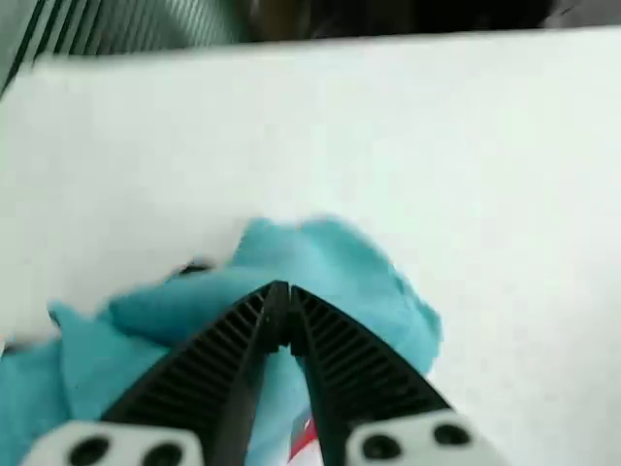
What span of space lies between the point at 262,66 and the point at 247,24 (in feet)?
2.583

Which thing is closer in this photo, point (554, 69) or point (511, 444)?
point (511, 444)

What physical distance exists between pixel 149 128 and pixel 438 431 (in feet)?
1.521

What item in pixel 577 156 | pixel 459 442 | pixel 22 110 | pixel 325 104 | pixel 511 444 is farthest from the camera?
pixel 22 110

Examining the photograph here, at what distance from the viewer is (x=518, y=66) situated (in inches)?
16.21

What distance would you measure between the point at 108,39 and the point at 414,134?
0.583 metres

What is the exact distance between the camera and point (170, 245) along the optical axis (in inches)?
16.33

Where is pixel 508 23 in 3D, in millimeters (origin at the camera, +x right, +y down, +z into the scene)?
(507, -537, 1122)

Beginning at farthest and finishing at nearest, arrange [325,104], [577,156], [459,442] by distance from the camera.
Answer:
[325,104], [577,156], [459,442]

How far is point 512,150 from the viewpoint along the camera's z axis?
0.384m

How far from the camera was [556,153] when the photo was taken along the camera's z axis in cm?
37.6

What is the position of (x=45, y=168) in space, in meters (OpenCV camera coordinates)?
(-0.288, -0.072, 0.479)

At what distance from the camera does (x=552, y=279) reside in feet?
1.120

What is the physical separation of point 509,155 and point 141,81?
1.303 feet

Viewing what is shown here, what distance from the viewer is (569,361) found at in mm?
319

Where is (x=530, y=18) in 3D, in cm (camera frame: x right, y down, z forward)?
(55.0, -53.8, 109.6)

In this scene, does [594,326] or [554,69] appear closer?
[594,326]

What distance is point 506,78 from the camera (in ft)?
1.344

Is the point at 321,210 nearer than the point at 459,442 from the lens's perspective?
No

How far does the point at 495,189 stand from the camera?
375 millimetres

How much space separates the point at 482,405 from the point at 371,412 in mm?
278

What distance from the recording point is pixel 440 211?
377mm

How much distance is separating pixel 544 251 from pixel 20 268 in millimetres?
482
